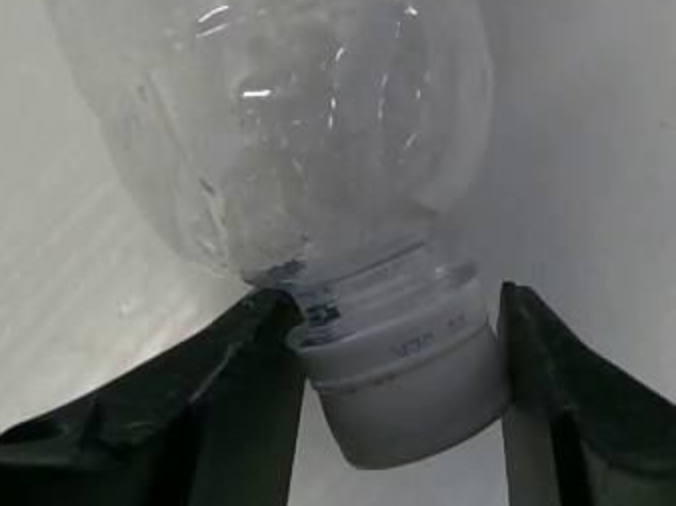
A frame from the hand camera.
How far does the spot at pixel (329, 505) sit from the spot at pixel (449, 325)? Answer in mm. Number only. 86
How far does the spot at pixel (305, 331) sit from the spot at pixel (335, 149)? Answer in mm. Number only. 30
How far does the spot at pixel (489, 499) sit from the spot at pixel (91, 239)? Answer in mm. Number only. 107
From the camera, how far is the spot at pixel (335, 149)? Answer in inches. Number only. 5.0
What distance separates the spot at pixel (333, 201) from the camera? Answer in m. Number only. 0.125
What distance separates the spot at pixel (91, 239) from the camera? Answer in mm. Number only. 176
